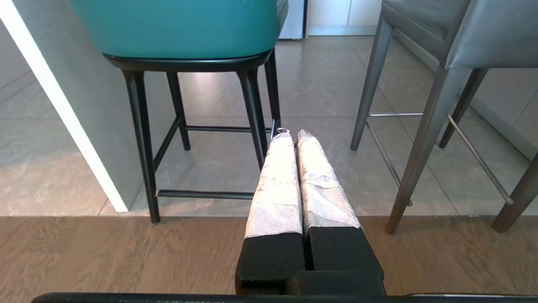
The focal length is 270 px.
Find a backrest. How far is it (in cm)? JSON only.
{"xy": [137, 28], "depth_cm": 48.9}
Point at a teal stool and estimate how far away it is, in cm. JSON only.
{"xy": [170, 36], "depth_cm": 49.7}
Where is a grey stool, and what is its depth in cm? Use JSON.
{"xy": [477, 34], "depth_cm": 50.0}
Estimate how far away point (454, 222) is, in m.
0.906
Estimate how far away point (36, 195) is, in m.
1.015
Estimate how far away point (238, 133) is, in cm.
130.1
